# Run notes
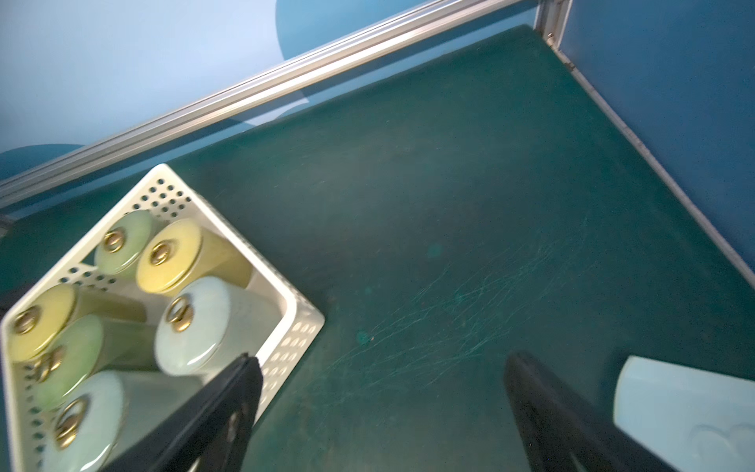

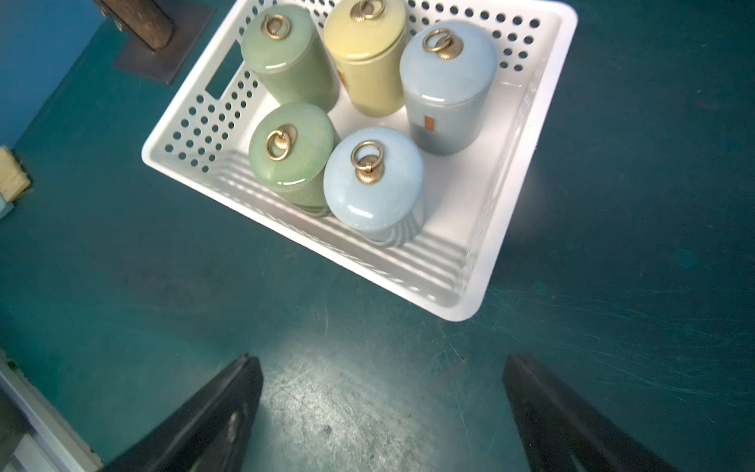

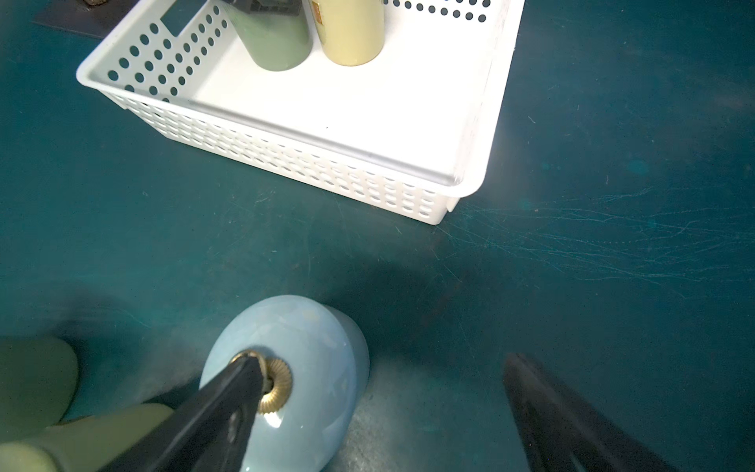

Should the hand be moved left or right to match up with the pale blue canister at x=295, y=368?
Left
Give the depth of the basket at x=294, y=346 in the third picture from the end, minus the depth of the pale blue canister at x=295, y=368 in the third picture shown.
5 in
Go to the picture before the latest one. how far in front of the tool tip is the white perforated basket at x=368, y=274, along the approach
About 4 in
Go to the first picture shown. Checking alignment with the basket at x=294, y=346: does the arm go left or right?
Left
